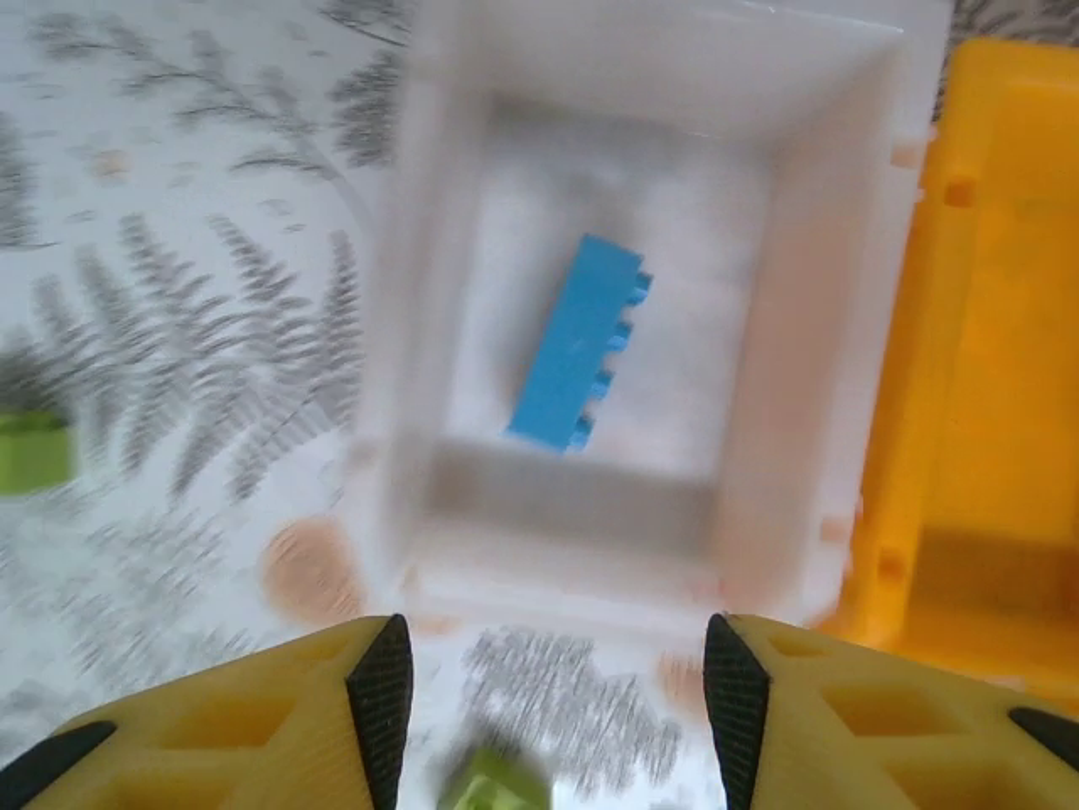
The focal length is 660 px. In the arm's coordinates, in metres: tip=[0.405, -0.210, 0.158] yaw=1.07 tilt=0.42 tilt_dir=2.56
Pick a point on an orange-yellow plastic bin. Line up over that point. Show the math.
Orange-yellow plastic bin: pixel (995, 336)
Going straight down, the gripper lands at: (539, 490)
Gap right in the image ≈ 0.160 m
Gap up in the image ≈ 0.051 m
Image right, in the arm's axes = (cos(yaw), sin(yaw)) = (cos(1.07), sin(1.07)) = (0.480, 0.877)
Image up, in the arm's axes = (-sin(yaw), cos(yaw)) = (-0.877, 0.480)
Move = gap right × image right + gap up × image up = 0.160 × (0.480, 0.877) + 0.051 × (-0.877, 0.480) = (0.032, 0.165) m
Target = tip + move = (0.405, -0.210) + (0.032, 0.165) = (0.437, -0.045) m
Distance to move = √(0.032² + 0.165²) = 0.168 m
Lined up to begin with (within 0.02 m)? 0.168 ≥ 0.02, so no
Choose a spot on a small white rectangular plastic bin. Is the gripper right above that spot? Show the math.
Small white rectangular plastic bin: pixel (761, 388)
Going straight down, the gripper lands at: (539, 490)
Gap right in the image ≈ 0.069 m
Gap up in the image ≈ 0.034 m
Image right, in the arm's axes = (cos(yaw), sin(yaw)) = (cos(1.07), sin(1.07)) = (0.480, 0.877)
Image up, in the arm's axes = (-sin(yaw), cos(yaw)) = (-0.877, 0.480)
Move = gap right × image right + gap up × image up = 0.069 × (0.480, 0.877) + 0.034 × (-0.877, 0.480) = (0.003, 0.077) m
Target = tip + move = (0.405, -0.210) + (0.003, 0.077) = (0.408, -0.133) m
Distance to move = √(0.003² + 0.077²) = 0.077 m
Lined up (within 0.02 m)? 0.077 ≥ 0.02, so no
